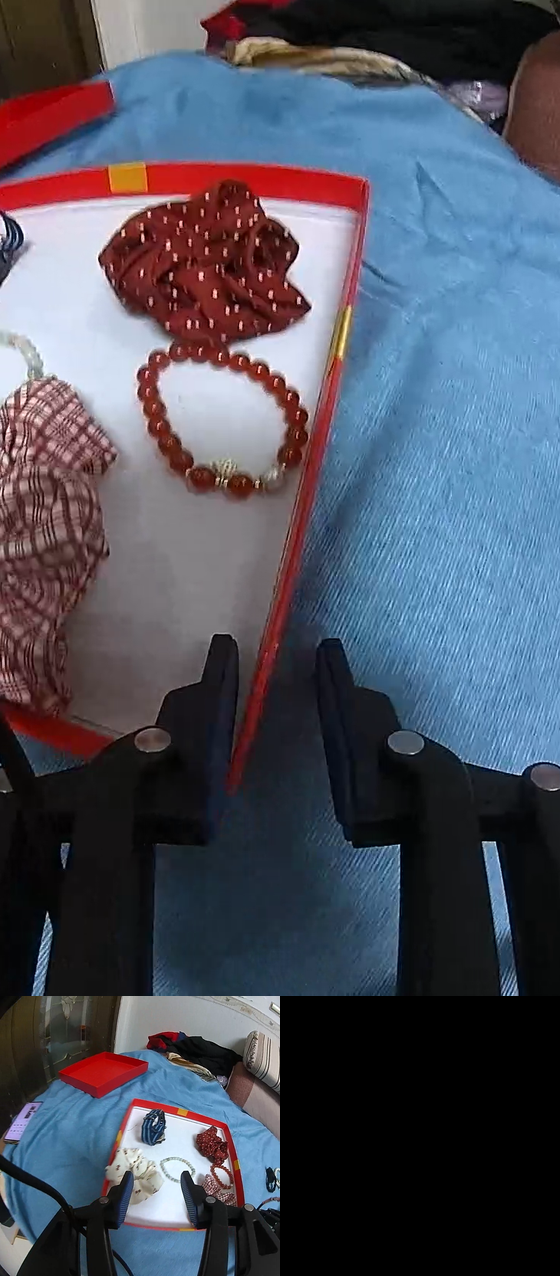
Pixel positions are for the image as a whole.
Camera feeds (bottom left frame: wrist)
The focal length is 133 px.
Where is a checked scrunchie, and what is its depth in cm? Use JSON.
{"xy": [219, 1193], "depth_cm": 20.9}
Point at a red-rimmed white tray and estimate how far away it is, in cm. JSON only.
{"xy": [180, 1141], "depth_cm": 28.5}
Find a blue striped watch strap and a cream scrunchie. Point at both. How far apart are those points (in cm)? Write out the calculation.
Blue striped watch strap: pixel (153, 1129), depth ≈ 23.6 cm
Cream scrunchie: pixel (137, 1170), depth ≈ 19.1 cm
Difference in the image plane ≈ 6.8 cm
Depth difference = 23.6 - 19.1 = 4.5 cm
Total distance = √(difference in the image plane² + depth difference²) = √(6.8² + 4.5²) = 8.2 cm
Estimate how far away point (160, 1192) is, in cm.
20.8
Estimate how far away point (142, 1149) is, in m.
0.251
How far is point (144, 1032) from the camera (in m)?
0.715
